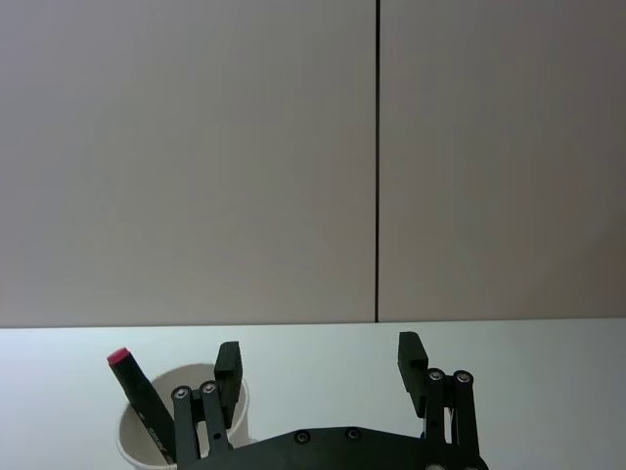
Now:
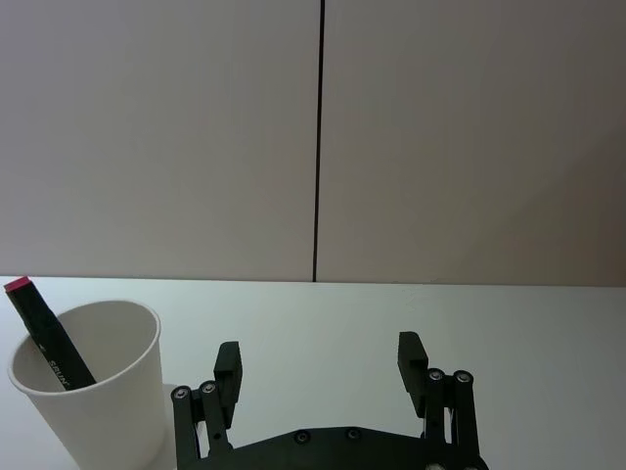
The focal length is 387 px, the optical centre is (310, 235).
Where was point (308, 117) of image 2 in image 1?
[366, 164]
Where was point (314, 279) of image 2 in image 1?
[376, 319]
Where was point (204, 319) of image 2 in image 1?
[273, 367]
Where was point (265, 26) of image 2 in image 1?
[322, 84]
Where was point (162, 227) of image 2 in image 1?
[226, 276]
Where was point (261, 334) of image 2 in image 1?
[331, 381]
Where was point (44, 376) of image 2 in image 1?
[145, 444]
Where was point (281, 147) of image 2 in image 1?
[340, 194]
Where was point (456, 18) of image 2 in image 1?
[512, 59]
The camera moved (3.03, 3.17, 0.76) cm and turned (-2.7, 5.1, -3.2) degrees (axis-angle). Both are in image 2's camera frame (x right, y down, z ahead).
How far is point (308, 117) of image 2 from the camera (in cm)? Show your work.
Same point in image 1: (366, 164)
Lens distortion: small
Corrected for the turn = (366, 164) rotated by (2.7, -5.1, 3.2) degrees = (336, 148)
Disparity in y = 148 - 117 = 31 px
Pixels from centre = 148 - 235 = -87 px
Depth = (focal length * move down - pixels from centre * move ahead) / disparity = (387 * 3.17 - (-87) * 0.76) / 31 = (1226.79 - (-66.12)) / 31 = 1292.91 / 31 = 41.7 cm
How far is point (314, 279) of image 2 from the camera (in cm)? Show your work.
Same point in image 1: (376, 319)
Lens distortion: small
Corrected for the turn = (376, 319) rotated by (2.7, -5.1, 3.2) degrees = (336, 302)
Disparity in y = 302 - 279 = 23 px
Pixels from centre = 302 - 235 = 67 px
Depth = (focal length * move down - pixels from centre * move ahead) / disparity = (387 * 3.17 - 67 * 0.76) / 23 = (1226.79 - 50.92) / 23 = 1175.87 / 23 = 51.1 cm
